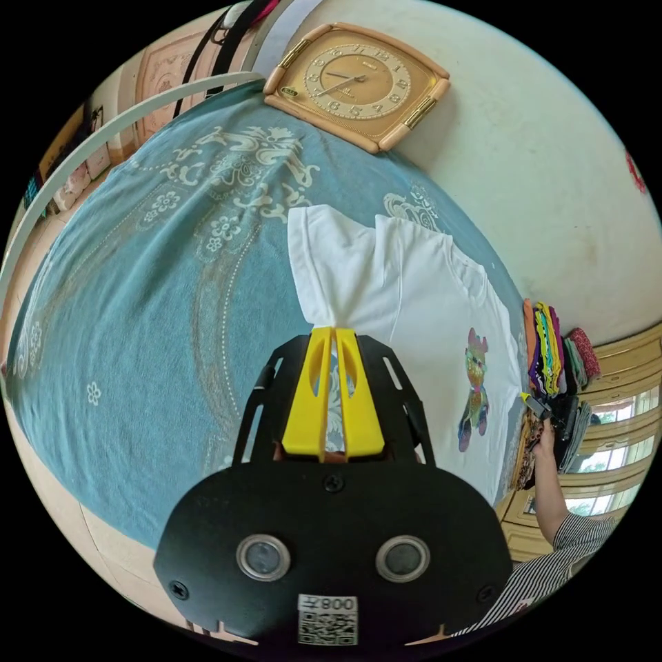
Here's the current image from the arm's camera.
Compute the depth of the surface at <301, 201> in camera coordinates. Report lengths in millimeters. No need to be exact. Use a full sentence.
The camera sees the surface at <301, 201> at a depth of 257 millimetres.
Is the surface at <423, 340> nearer the camera than the surface at <237, 406>, or is it the reverse? Use a full sentence.
Between the surface at <423, 340> and the surface at <237, 406>, the one that comes first in depth is the surface at <237, 406>.
How much distance separates the camera from the surface at <423, 277>? Report lengths in millimeters. No need to be exact. Use a full sentence.
The distance between the camera and the surface at <423, 277> comes out to 336 millimetres.
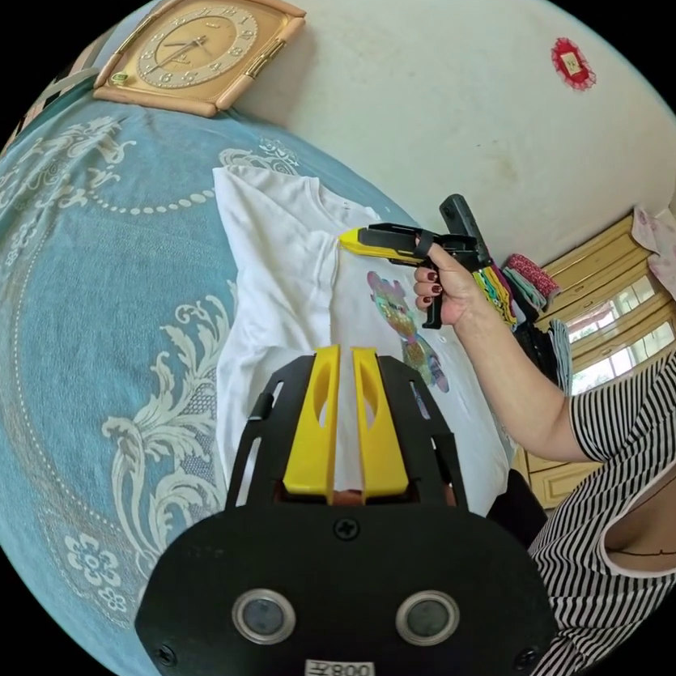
Compute the depth of the surface at <249, 288> in camera coordinates. Report lengths in millimeters. No need to be exact. Use a full sentence.
The camera sees the surface at <249, 288> at a depth of 272 millimetres.
Is the surface at <163, 437> nearer the camera than the surface at <274, 176>, or is it the reverse? Use a full sentence.
Between the surface at <163, 437> and the surface at <274, 176>, the one that comes first in depth is the surface at <163, 437>.
How much distance separates the camera from the surface at <223, 262>? Report lengths in millimeters. No need to be exact. Use a full sentence.
The distance between the camera and the surface at <223, 262> comes out to 275 millimetres.
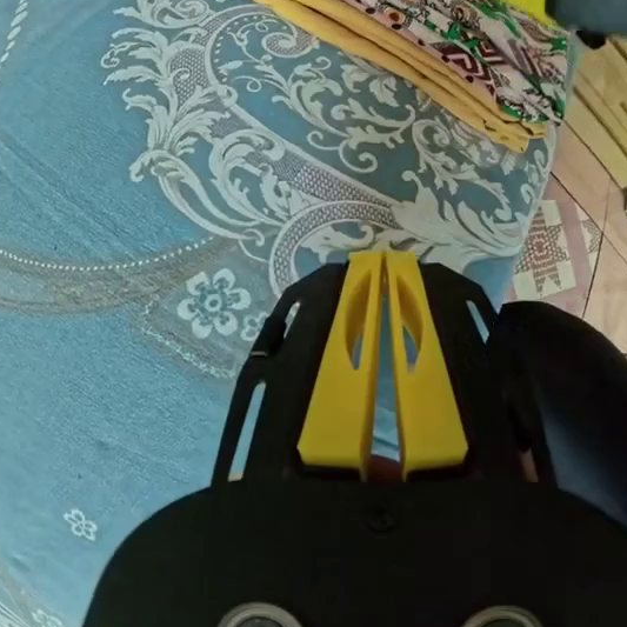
Compute the depth of the surface at <273, 551> in camera coordinates. Report lengths in millimeters. No need to be exact. Use a full sentence.
The camera sees the surface at <273, 551> at a depth of 49 millimetres.
Is the surface at <328, 53> nearer the camera than the surface at <619, 228>, or is it the reverse? Use a full sentence.
Between the surface at <328, 53> and the surface at <619, 228>, the one that comes first in depth is the surface at <328, 53>.
How much distance separates the camera from the surface at <480, 67>? Report lengths in millimeters. No need to be exact. Use a full sentence.
The distance between the camera and the surface at <480, 67> comes out to 207 millimetres.
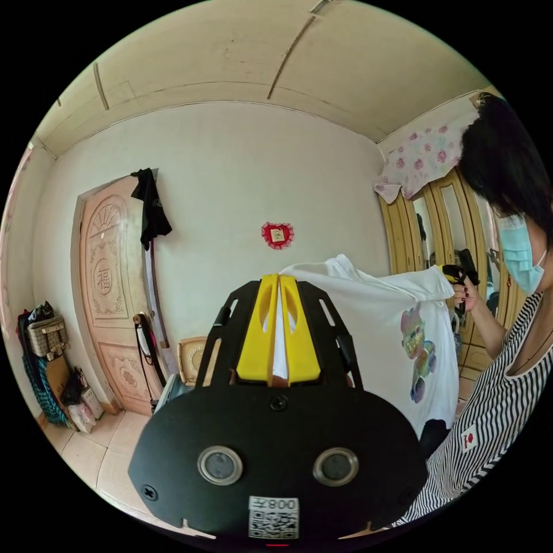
Compute the depth of the surface at <354, 165> in camera coordinates. Report lengths in millimeters. No need to be exact. Use a full sentence.
The camera sees the surface at <354, 165> at a depth of 1750 millimetres.
Is the surface at <184, 222> nearer the camera than the surface at <384, 217>, or is it the reverse? Use a full sentence.
Between the surface at <184, 222> and the surface at <384, 217>, the one that comes first in depth is the surface at <184, 222>.
How much distance separates the camera from the surface at <161, 182>? Report lengths in millimeters. No need to be exact. Use a full sentence.
The distance between the camera and the surface at <161, 182> comes out to 1029 millimetres.
